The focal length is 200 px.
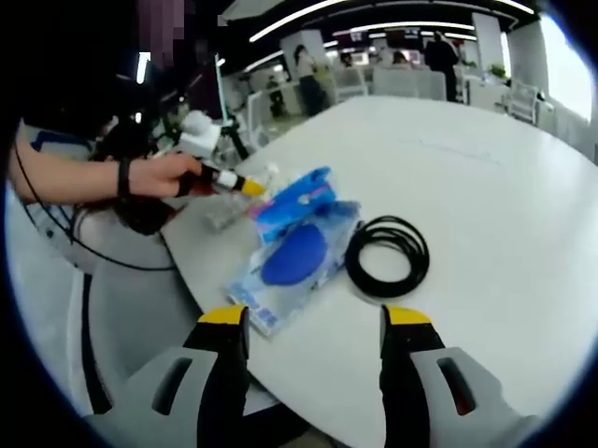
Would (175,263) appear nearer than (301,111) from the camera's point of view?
Yes

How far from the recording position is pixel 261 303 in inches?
8.84

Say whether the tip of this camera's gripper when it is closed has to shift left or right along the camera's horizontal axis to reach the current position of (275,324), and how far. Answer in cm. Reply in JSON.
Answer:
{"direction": "left", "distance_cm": 4.8}

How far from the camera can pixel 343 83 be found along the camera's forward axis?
2425 millimetres

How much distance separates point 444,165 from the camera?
1.088 ft

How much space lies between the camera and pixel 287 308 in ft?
0.69

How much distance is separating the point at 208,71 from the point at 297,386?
75.2cm

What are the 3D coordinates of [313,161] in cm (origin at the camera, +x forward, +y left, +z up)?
(47.4, -1.3, 14.1)

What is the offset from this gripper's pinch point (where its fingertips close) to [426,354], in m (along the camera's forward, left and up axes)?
(-0.076, -0.034, 0.004)

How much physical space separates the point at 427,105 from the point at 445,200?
0.68 meters

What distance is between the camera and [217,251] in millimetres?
334

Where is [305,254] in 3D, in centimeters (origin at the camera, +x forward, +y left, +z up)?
(26.2, 0.4, -4.7)

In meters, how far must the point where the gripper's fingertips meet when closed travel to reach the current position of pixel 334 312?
0.09

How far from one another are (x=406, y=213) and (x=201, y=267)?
0.36m

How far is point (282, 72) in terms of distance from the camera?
3472mm

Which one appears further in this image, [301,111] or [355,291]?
[301,111]

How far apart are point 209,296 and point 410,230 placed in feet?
1.03

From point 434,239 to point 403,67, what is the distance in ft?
8.45

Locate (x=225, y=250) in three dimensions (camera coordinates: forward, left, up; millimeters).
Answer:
(328, 147, -56)

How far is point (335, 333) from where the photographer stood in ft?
0.61

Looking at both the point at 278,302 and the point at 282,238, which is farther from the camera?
the point at 282,238

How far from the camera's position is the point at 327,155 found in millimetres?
483

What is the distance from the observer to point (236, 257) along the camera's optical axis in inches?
12.20

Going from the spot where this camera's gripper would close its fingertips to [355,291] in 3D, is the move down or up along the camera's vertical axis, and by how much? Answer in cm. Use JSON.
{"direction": "down", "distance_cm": 2.9}

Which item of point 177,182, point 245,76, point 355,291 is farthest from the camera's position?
point 245,76

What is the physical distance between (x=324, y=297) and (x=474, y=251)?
209mm

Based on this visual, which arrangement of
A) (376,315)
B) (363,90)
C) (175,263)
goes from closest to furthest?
(376,315)
(175,263)
(363,90)
